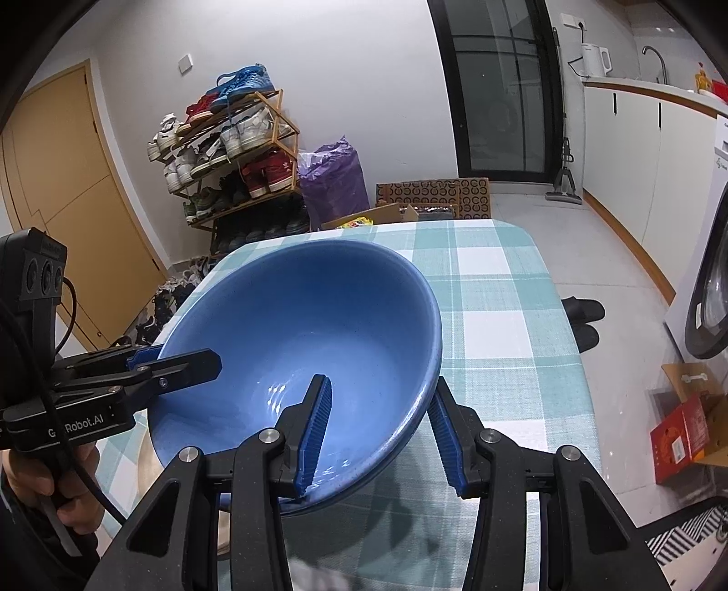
**What depth does the camera see the spot at (423, 247) at? In centimetres, please.**
46.0

**Where in the image do you see the purple bag, and how far from the camera (in centimetres)?**
(335, 180), 90.3 centimeters

**Point to a shoe rack, then give the depth in centimetres.**
(228, 150), 83.5 centimeters

